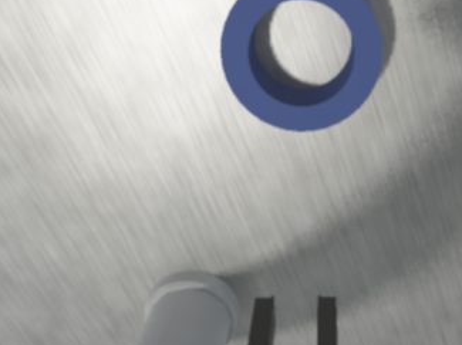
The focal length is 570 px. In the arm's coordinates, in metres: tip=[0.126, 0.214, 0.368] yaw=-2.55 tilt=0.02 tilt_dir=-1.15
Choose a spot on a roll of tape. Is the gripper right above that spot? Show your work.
Roll of tape: at (279, 95)
Spot straight below the gripper: (310, 59)
Gap right in the image ≈ -0.024 m
Gap up in the image ≈ -0.018 m
Image right, in the arm's axes = (cos(yaw), sin(yaw)) = (cos(-2.55), sin(-2.55)) = (-0.830, -0.558)
Image up, in the arm's axes = (-sin(yaw), cos(yaw)) = (0.558, -0.830)
Move = gap right × image right + gap up × image up = -0.024 × (-0.830, -0.558) + (-0.018) × (0.558, -0.830) = (0.010, 0.028) m
Goal = tip + move = (0.126, 0.214) + (0.010, 0.028) = (0.136, 0.242) m
Length of the move = √(0.010² + 0.028²) = 0.030 m
Lined up (within 0.02 m)? 0.030 ≥ 0.02, so no
